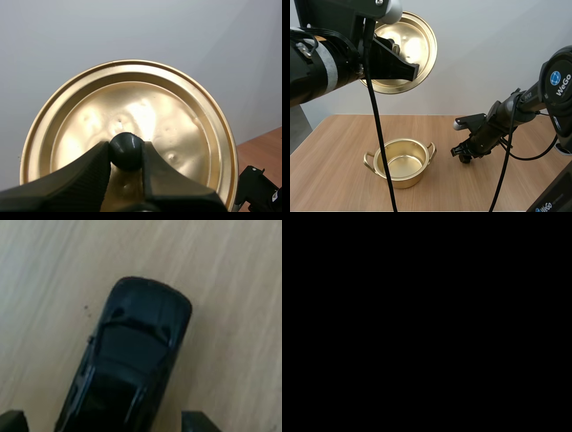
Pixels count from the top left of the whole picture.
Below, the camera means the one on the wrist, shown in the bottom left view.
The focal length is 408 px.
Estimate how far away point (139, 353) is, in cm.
12.3
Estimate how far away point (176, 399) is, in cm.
13.8
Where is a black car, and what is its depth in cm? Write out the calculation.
Location: (122, 376)
Edges: (77, 370), (161, 401)
Apparent span = sqrt((161 - 77)**2 + (401 - 370)**2) = 90 px
Real span ~ 2.7 cm
Depth = focal length * real span / apparent span = 408 * 2.7 / 90 = 12.2 cm
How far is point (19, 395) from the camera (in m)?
0.14
